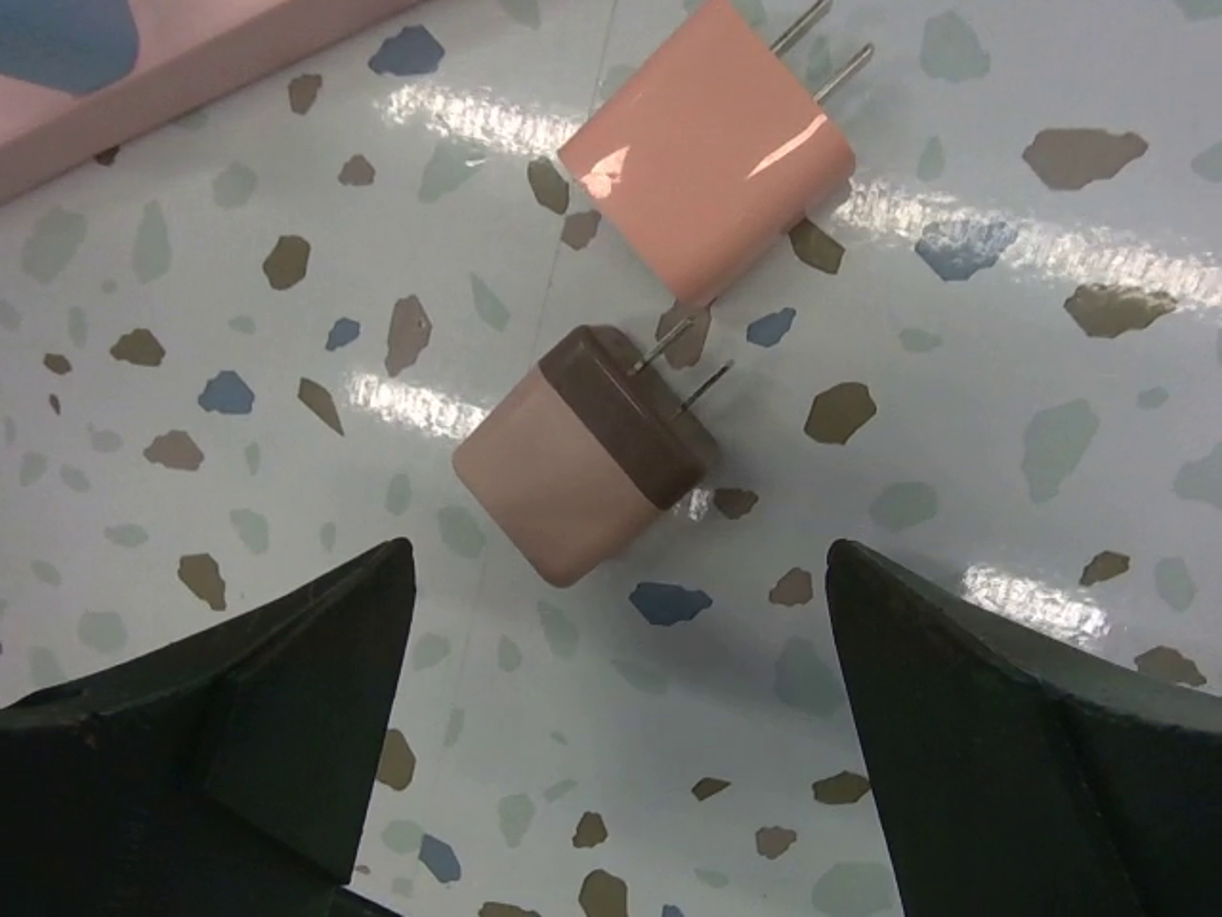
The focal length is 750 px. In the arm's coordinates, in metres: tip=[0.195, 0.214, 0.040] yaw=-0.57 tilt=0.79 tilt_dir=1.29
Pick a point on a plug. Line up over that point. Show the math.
Plug: at (711, 153)
Where the gripper would land: (629, 552)
Gap right in the picture ~ 0.017 m
Gap up in the picture ~ 0.077 m
Picture right, in the arm's axes = (cos(yaw), sin(yaw)) = (cos(-0.57), sin(-0.57)) = (0.842, -0.540)
Picture up, in the arm's axes = (-sin(yaw), cos(yaw)) = (0.540, 0.842)
Move = gap right * picture right + gap up * picture up = 0.017 * (0.842, -0.540) + 0.077 * (0.540, 0.842) = (0.056, 0.056) m
Goal = tip + move = (0.195, 0.214) + (0.056, 0.056) = (0.251, 0.270) m
Length of the move = sqrt(0.056**2 + 0.056**2) = 0.079 m
Lined up already (within 0.02 m)? 0.079 >= 0.02, so no
